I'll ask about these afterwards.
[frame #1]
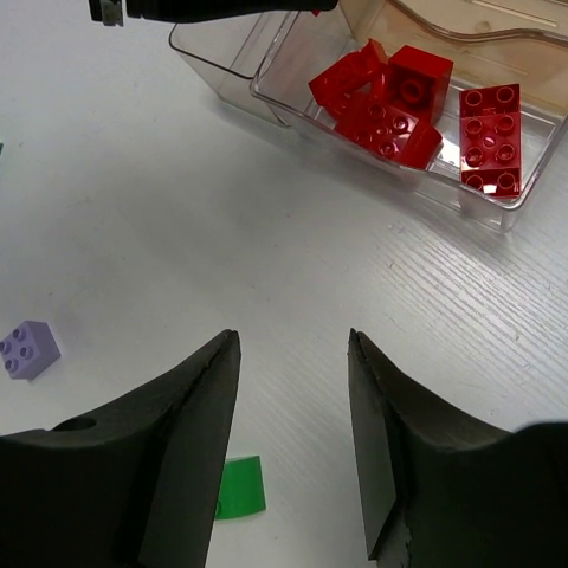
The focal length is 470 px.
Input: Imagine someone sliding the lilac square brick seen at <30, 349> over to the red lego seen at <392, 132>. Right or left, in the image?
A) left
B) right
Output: B
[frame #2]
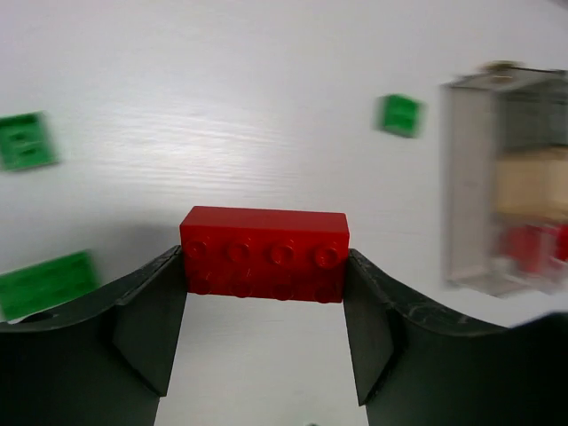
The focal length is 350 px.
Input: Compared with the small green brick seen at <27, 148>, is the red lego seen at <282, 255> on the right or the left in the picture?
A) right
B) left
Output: A
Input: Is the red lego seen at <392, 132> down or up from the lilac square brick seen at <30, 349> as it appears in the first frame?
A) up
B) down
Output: A
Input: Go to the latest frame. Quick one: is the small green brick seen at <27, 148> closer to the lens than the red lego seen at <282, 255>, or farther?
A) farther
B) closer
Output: A
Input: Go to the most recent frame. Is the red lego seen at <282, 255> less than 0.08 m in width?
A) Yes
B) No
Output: A
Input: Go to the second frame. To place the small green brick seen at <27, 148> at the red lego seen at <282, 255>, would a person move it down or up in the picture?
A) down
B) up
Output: A
